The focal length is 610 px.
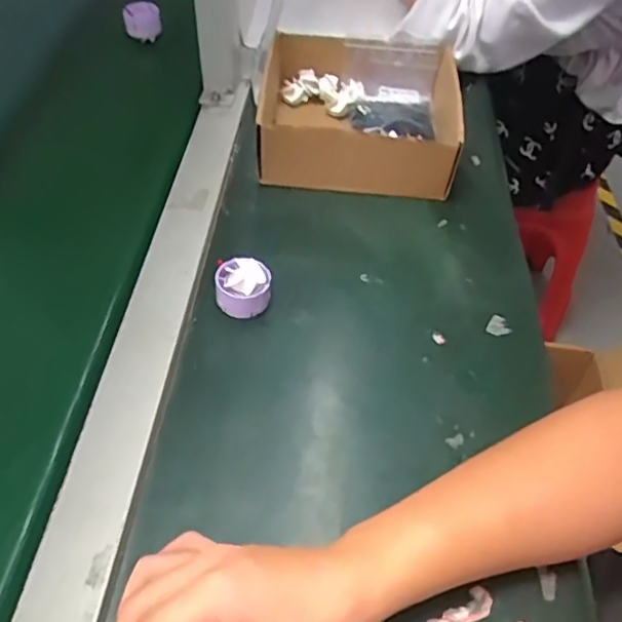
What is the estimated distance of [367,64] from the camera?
70.0 centimetres

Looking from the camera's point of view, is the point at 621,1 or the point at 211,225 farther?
the point at 621,1

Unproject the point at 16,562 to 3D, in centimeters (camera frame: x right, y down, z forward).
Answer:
(-18.5, 15.8, 38.5)

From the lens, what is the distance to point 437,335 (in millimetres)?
519

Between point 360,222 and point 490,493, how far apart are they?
0.316 m

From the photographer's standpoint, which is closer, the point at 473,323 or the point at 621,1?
the point at 473,323

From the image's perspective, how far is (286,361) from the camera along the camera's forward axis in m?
0.497

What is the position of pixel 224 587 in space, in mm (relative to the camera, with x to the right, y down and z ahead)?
(-44, 139, 309)

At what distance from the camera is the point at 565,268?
135.4 cm

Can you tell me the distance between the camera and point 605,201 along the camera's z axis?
5.810 ft

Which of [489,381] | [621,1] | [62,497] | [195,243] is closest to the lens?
[62,497]

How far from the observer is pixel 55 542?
390 millimetres

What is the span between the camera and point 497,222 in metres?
0.639

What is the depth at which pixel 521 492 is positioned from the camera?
0.366m

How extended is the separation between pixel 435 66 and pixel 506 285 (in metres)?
0.284

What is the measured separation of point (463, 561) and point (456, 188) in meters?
0.405

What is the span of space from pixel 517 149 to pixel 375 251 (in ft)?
1.804

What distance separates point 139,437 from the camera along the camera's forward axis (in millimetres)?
439

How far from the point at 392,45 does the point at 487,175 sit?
7.12 inches

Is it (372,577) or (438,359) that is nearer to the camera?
(372,577)

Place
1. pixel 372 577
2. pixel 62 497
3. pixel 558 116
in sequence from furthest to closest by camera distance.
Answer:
pixel 558 116
pixel 62 497
pixel 372 577

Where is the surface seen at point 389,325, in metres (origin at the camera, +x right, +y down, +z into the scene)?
(0.069, 0.013, 0.536)

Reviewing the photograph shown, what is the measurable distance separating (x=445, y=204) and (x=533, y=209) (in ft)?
1.794
